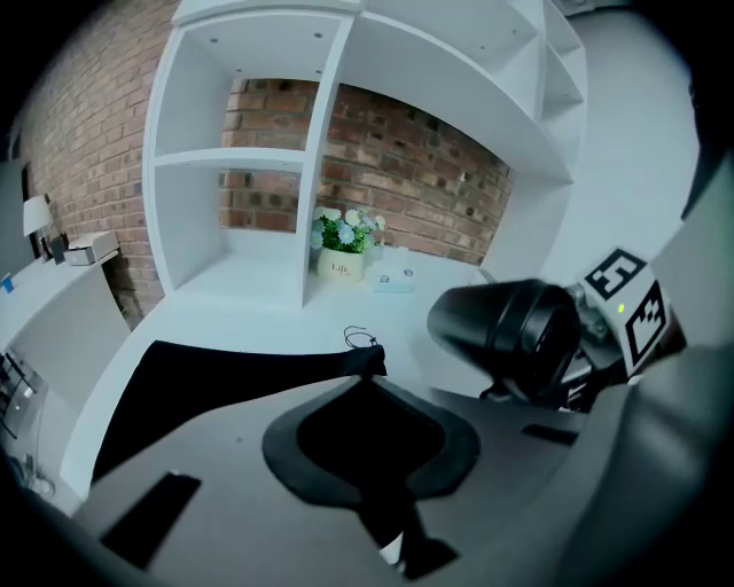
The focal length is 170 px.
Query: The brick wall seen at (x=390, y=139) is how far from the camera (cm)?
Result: 42.8 cm
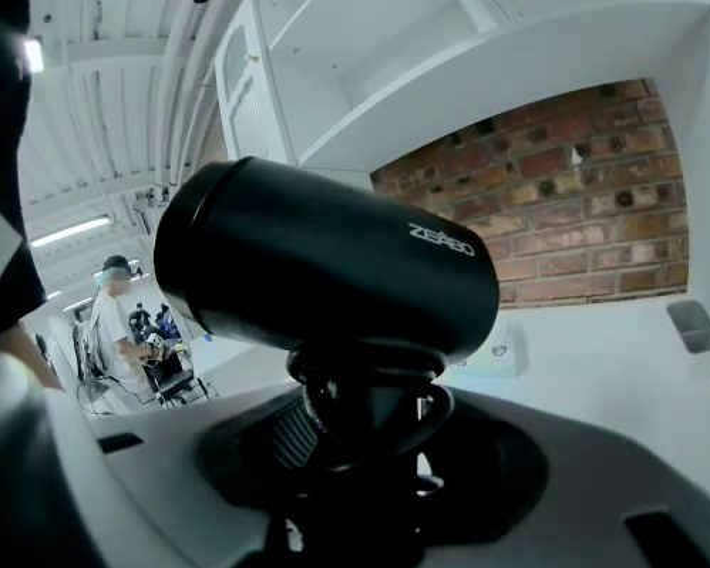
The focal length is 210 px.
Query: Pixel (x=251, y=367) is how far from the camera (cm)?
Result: 109.1 cm
